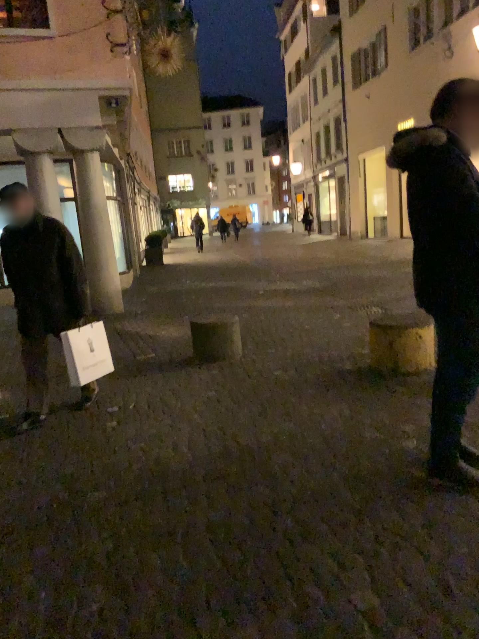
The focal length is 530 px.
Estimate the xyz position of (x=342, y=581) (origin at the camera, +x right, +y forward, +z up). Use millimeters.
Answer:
(355, 1808, -923)

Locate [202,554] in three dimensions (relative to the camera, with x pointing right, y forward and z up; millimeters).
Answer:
(-140, 2037, -934)

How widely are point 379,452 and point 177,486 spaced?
41.8 inches

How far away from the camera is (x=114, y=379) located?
15.5 feet

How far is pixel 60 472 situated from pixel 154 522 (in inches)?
34.6

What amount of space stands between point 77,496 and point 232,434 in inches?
38.2

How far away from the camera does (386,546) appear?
198 centimetres

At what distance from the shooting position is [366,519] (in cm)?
216

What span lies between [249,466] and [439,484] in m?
0.92

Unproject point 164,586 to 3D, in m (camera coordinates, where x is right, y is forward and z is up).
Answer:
(-0.26, 1.87, -0.97)

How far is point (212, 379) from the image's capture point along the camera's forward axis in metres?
4.36

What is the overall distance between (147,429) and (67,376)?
3.07 feet

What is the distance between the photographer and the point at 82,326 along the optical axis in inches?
156

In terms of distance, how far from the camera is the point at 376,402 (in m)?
3.50

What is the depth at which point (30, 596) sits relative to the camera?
1.89 meters

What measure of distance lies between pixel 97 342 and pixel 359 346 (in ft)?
7.62

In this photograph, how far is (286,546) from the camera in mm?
2027

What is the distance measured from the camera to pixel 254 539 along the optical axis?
6.89ft
